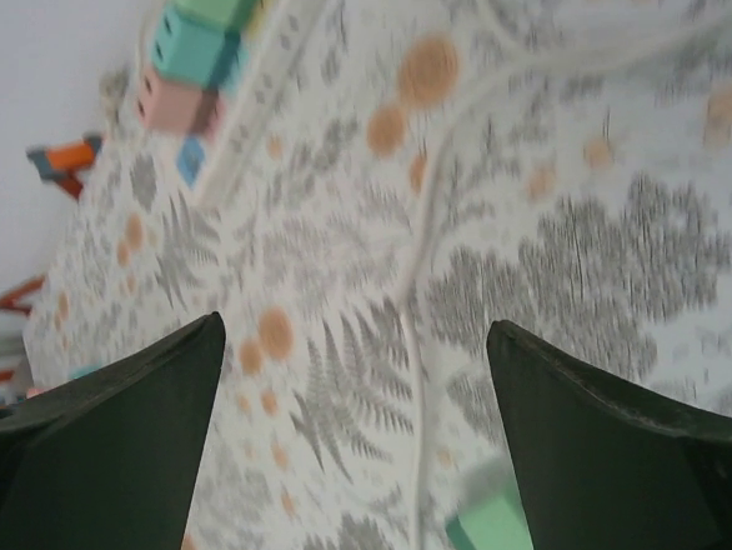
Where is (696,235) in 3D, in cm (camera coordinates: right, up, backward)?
(13.2, 1.6, -19.5)

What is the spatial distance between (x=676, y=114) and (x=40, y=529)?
9.29 inches

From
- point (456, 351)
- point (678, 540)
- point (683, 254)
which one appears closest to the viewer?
point (678, 540)

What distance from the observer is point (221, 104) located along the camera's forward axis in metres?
0.350

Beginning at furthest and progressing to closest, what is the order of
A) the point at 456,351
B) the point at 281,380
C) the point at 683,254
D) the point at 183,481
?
the point at 281,380 → the point at 456,351 → the point at 683,254 → the point at 183,481

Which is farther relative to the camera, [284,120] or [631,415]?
[284,120]

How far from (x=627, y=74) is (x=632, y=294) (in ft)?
0.308

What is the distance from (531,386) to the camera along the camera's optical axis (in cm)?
11.3

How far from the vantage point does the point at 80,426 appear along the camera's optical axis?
0.074 meters

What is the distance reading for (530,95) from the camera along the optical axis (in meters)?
0.235

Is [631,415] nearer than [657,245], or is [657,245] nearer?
[631,415]

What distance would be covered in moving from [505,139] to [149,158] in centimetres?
38.4

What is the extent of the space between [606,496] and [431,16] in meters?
0.259

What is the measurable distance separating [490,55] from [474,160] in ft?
0.173

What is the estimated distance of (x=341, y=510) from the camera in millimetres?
343

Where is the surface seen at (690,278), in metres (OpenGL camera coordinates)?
(0.131, -0.001, -0.198)

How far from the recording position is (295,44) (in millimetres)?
328

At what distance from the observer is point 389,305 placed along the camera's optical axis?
0.989 ft

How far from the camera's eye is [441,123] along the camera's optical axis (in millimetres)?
268

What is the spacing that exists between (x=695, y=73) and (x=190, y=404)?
0.217 m

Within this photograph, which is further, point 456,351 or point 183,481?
point 456,351

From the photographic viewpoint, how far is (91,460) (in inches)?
3.06

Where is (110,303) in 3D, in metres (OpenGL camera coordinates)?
(-0.306, -0.034, -0.582)
